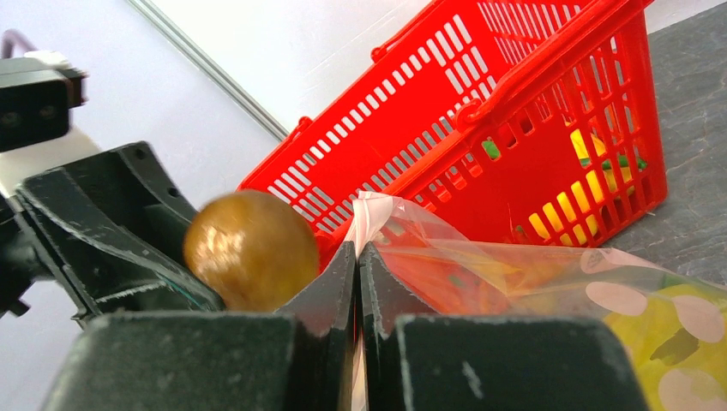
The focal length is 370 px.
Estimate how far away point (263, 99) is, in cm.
99.4
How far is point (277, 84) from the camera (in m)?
0.93
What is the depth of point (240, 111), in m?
1.00
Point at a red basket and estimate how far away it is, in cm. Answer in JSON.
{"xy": [394, 140], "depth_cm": 56.3}
